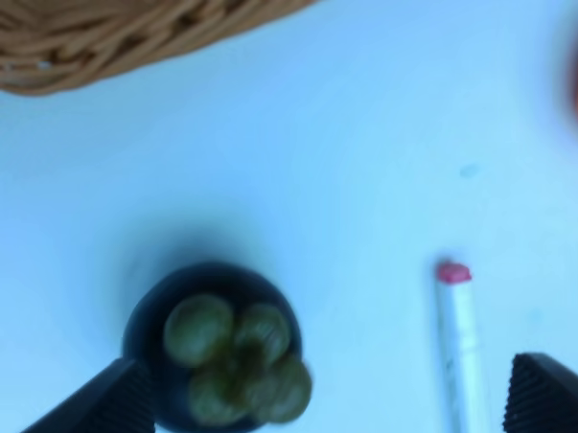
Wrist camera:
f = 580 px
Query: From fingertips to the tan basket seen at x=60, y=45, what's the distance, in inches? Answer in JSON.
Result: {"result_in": 5.6}
